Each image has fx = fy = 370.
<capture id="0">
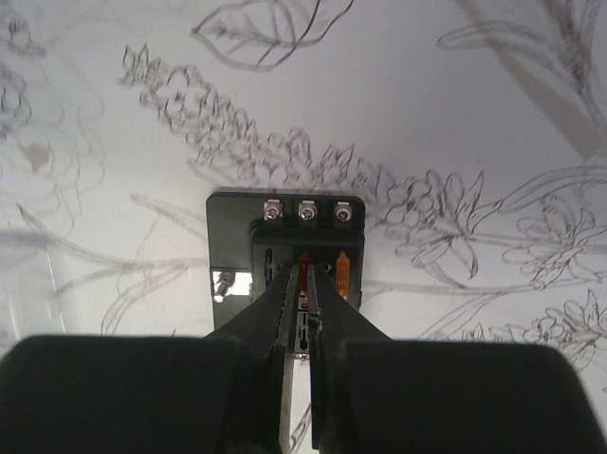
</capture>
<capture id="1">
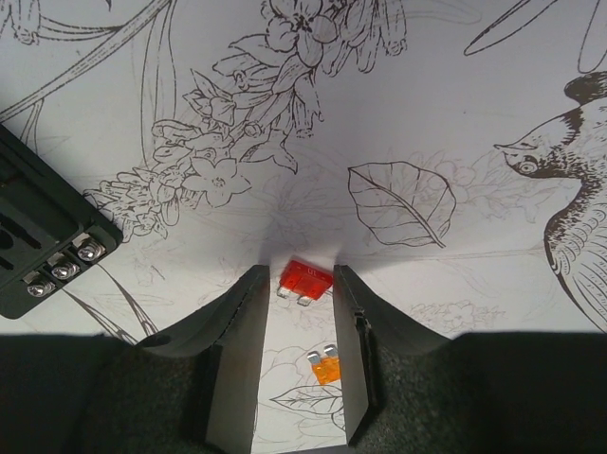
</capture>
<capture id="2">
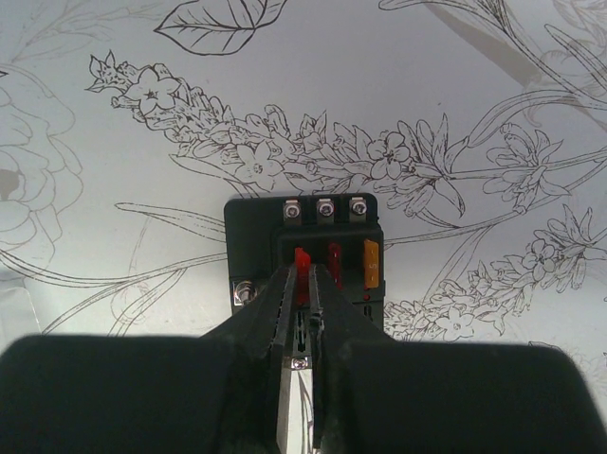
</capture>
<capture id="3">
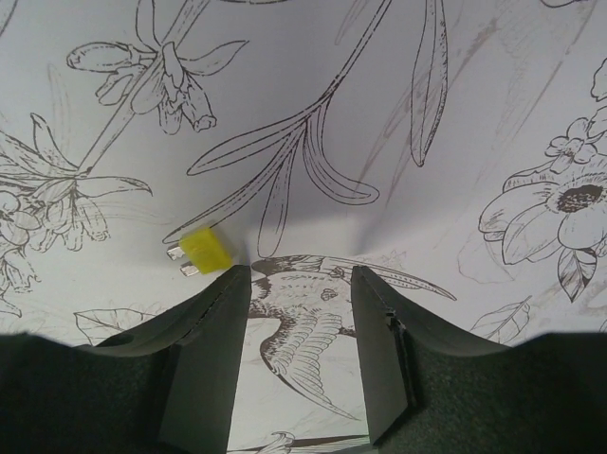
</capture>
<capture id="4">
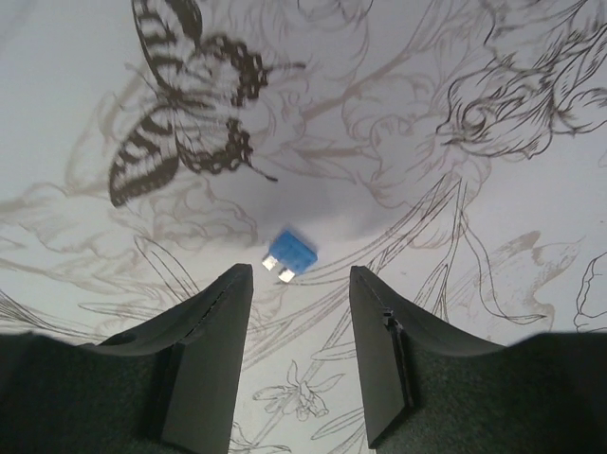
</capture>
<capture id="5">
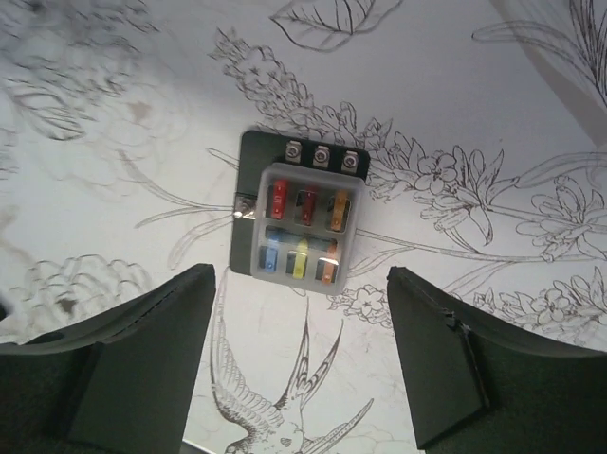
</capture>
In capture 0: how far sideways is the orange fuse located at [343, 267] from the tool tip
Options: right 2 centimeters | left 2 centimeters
right 2 centimeters
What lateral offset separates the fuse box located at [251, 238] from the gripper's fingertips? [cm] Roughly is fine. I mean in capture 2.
left 2 centimeters
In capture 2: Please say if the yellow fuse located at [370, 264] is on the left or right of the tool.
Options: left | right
right
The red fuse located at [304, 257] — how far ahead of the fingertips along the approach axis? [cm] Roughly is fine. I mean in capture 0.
1 centimeter
